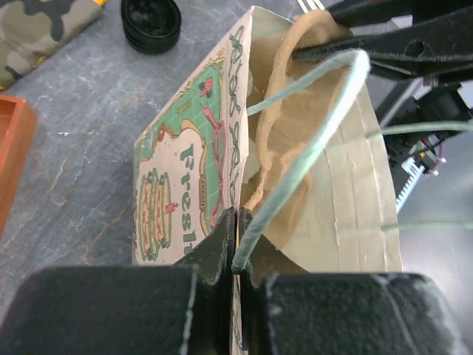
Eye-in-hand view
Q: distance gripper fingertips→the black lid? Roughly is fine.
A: Distance is 42 cm.
